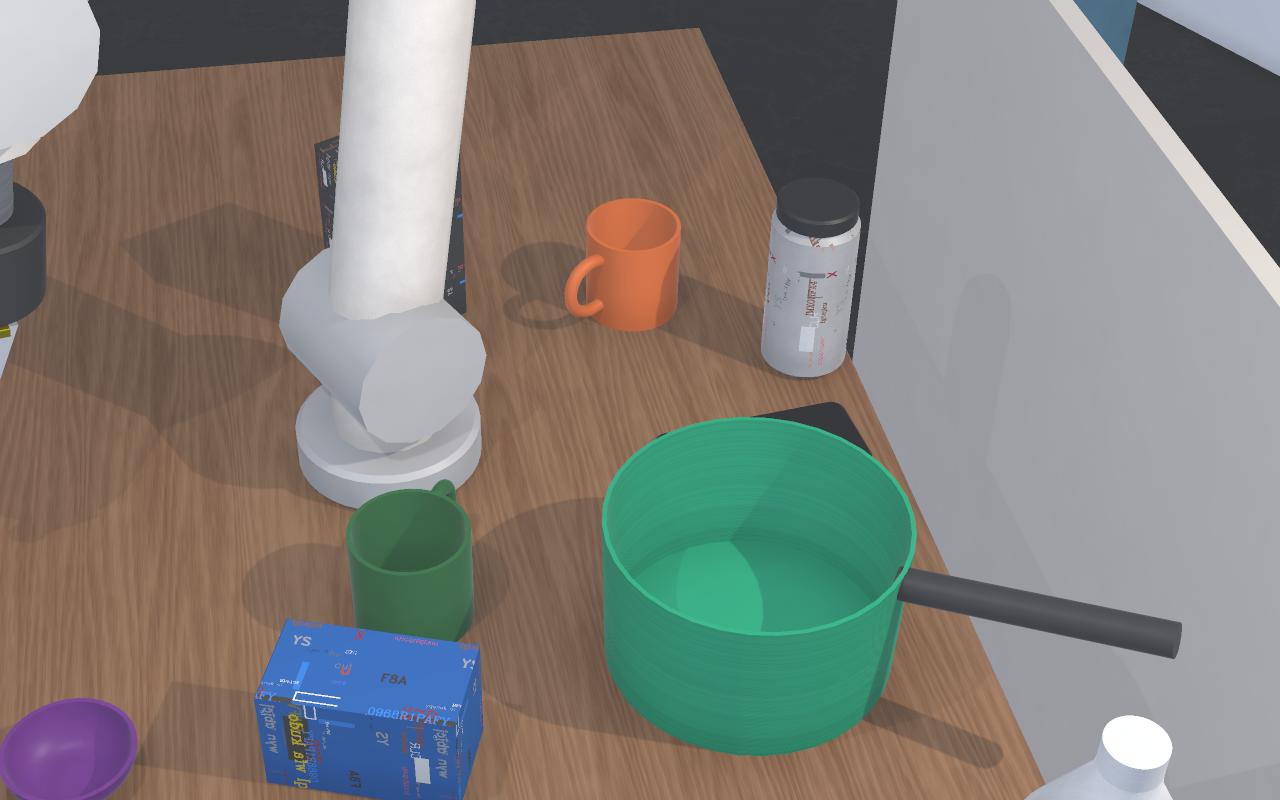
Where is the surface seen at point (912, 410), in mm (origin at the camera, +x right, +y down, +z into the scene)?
(295, 11, 2069)

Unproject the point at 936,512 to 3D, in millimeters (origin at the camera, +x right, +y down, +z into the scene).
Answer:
(315, 119, 2027)

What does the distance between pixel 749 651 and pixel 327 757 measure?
0.27m

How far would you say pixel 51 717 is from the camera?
47.04 inches

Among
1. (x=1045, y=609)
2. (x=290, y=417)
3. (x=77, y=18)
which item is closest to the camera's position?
(x=77, y=18)

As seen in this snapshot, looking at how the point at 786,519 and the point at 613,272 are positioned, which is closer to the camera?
the point at 786,519

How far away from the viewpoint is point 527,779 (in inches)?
47.04

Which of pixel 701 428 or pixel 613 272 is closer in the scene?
pixel 701 428

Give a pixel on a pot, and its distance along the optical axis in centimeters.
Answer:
[781,567], 133.7 centimeters

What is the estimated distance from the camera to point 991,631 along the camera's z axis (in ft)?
6.23

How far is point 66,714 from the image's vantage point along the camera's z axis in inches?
47.17

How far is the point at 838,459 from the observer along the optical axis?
1.28 m

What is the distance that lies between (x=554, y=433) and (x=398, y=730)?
0.36m

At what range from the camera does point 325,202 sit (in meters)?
1.47

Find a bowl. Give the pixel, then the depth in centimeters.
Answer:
[69,751], 119.7 centimeters

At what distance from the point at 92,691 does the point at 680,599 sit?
0.39 m

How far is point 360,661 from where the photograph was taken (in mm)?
1159

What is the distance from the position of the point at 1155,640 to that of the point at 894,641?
183mm

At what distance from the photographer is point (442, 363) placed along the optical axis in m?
1.32
